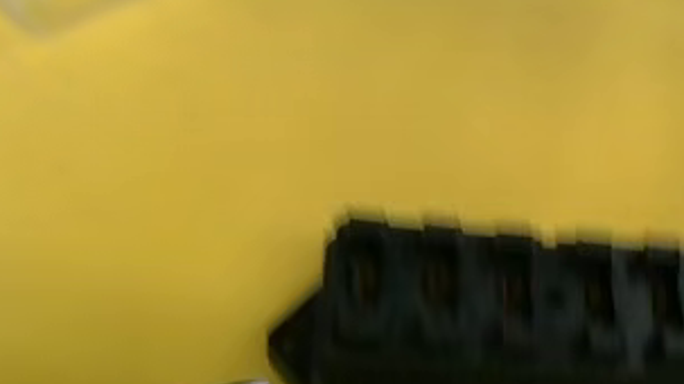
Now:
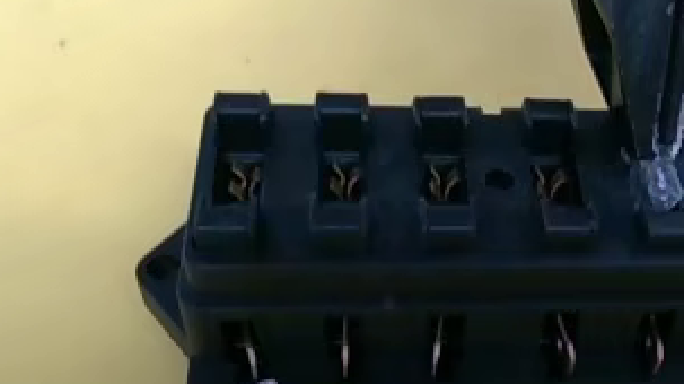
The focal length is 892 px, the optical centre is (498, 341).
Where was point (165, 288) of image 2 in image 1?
[291, 353]
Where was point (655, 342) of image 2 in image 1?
out of view
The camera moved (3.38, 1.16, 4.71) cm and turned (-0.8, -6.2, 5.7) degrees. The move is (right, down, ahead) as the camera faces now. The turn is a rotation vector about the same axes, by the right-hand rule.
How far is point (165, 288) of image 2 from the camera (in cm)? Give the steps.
Same point in image 1: (291, 353)
Lens distortion: small
Corrected for the turn = (291, 353) rotated by (0.8, 6.2, -5.7) degrees = (392, 356)
Parallax in x = 392 - 165 = 227 px
Pixels from centre = 392 - 498 = -106 px
Depth = (focal length * move right - pixels from centre * move ahead) / parallax = (892 * 3.38 - (-106) * 4.71) / 227 = (3014.96 - (-499.26)) / 227 = 3514.22 / 227 = 15.5 cm
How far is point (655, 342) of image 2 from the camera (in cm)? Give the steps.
Same point in image 1: out of view, so can't triangulate
Depth ~ 13.9 cm
